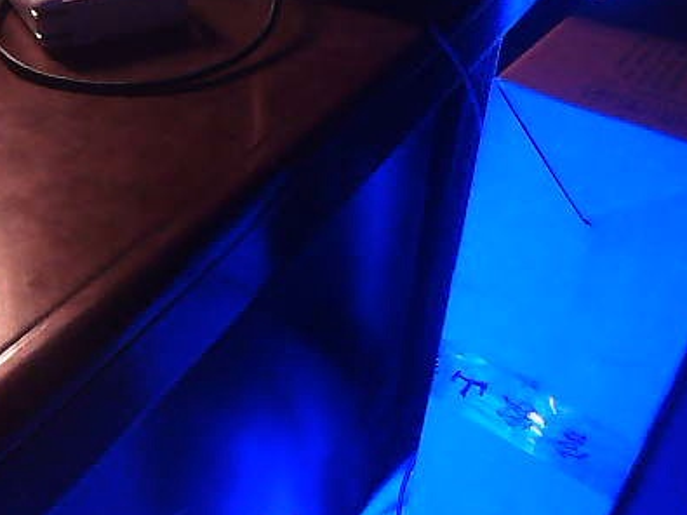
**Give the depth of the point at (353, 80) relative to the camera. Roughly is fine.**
Roughly 0.39 m.

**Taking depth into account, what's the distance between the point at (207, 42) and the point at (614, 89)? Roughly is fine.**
Roughly 0.21 m.

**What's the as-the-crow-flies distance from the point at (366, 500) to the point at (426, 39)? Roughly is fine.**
Roughly 0.64 m.

